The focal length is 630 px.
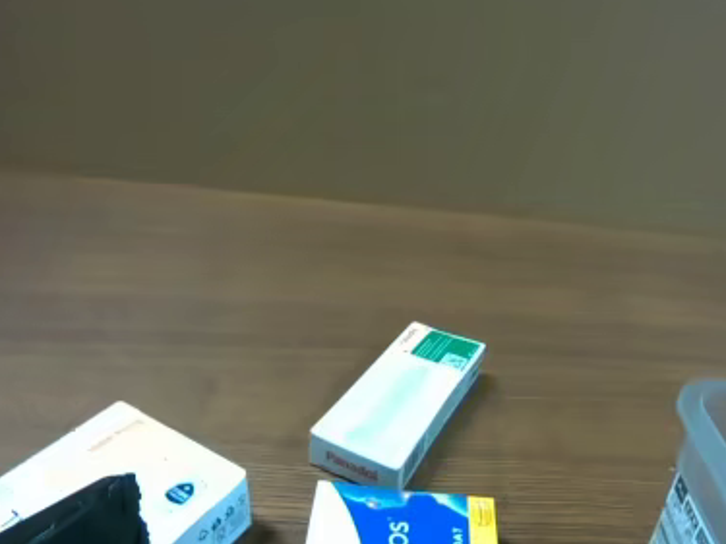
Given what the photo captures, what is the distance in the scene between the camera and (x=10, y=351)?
0.39m

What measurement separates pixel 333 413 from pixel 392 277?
192mm

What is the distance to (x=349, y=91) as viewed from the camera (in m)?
0.57

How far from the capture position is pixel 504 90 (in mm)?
555

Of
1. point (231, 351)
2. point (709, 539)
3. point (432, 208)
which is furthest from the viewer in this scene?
point (432, 208)

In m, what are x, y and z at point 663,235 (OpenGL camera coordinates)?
(0.306, 0.038, -0.607)

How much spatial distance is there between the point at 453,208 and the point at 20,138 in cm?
40.0

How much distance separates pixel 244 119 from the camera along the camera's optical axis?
0.59m

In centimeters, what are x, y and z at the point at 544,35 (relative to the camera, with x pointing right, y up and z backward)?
(15.7, 20.4, -52.9)

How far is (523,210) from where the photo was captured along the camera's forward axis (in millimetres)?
612

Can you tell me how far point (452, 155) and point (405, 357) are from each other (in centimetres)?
28.4

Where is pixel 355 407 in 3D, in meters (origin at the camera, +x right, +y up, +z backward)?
(-0.003, -0.069, -0.323)

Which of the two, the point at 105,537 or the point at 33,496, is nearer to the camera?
the point at 105,537

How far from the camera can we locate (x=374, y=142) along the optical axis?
58.9 cm

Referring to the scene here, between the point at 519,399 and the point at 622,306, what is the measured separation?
161 mm

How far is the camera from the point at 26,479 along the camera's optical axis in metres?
0.26

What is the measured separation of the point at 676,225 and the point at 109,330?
1.712 feet

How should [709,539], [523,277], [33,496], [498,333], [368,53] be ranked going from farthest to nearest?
1. [368,53]
2. [523,277]
3. [498,333]
4. [33,496]
5. [709,539]

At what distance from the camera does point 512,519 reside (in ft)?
0.96

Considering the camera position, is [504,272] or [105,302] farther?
[504,272]

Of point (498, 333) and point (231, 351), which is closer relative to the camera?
point (231, 351)

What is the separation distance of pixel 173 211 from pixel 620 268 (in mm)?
396

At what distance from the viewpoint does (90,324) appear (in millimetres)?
421
